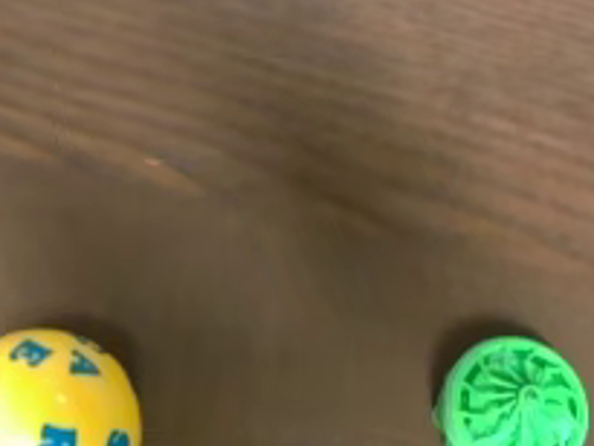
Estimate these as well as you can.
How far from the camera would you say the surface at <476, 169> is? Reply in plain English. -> From the viewpoint of this photo, the surface at <476, 169> is 39.8cm away.
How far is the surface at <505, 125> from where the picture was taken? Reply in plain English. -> Measured from the camera, the surface at <505, 125> is 40.9cm away.
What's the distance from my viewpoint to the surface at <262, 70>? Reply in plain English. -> The estimated depth of the surface at <262, 70> from the camera is 40.5cm.
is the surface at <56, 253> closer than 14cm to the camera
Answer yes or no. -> No.
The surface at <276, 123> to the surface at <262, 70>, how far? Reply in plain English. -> Measured in 3D, the distance from the surface at <276, 123> to the surface at <262, 70> is 2.6cm.
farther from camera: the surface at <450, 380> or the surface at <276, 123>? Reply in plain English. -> Out of the surface at <450, 380> and the surface at <276, 123>, the one further from the camera is the surface at <276, 123>.
